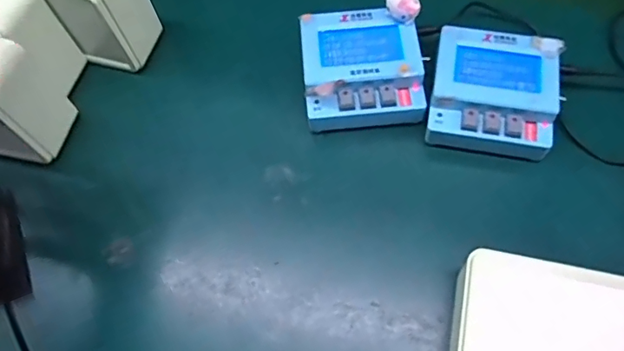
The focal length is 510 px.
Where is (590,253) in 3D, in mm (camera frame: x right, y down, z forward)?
(238, 66, 418)

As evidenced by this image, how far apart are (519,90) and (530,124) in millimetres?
30

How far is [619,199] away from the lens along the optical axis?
406mm

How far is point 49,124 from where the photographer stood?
43.8 cm

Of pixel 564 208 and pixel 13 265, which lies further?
pixel 564 208

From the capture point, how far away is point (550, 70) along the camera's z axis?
0.406m

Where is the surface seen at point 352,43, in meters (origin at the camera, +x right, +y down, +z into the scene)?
(0.036, -0.116, 0.439)

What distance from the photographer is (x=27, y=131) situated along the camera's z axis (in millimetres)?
413

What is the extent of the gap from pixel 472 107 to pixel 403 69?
0.065 metres

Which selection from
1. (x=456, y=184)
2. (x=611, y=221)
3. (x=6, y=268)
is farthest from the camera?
(x=456, y=184)

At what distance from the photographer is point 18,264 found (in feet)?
1.078

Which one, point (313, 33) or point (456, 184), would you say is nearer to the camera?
point (313, 33)

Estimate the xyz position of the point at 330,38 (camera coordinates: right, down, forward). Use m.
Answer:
(0.017, -0.121, 0.442)

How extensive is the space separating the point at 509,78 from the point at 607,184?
0.122 metres

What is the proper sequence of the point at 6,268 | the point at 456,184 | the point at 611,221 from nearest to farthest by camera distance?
the point at 6,268, the point at 611,221, the point at 456,184

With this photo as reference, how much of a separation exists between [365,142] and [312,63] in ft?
0.391

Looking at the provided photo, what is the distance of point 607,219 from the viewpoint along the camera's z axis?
40.5 cm

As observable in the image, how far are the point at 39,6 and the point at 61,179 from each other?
14.7 cm

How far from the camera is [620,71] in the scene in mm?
455

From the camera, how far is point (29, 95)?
1.350 feet

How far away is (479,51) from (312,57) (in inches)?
5.61

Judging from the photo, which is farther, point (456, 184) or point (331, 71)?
point (456, 184)

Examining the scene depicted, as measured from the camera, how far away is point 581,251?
1.389 ft
